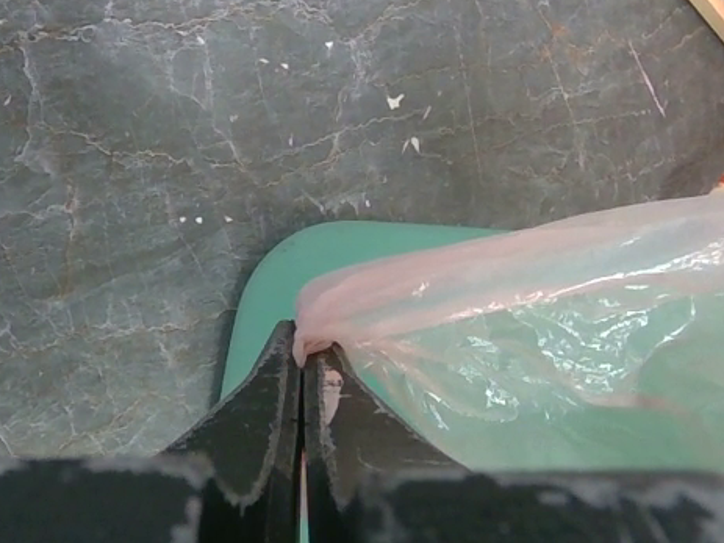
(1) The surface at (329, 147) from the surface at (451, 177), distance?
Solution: 83 mm.
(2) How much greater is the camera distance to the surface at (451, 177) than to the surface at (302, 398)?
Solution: 261 mm.
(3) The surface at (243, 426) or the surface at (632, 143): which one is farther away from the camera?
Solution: The surface at (632, 143).
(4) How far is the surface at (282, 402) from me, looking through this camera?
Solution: 99 mm.
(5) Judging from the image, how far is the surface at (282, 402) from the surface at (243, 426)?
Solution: 11 mm.
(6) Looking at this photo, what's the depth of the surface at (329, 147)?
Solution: 312 mm.
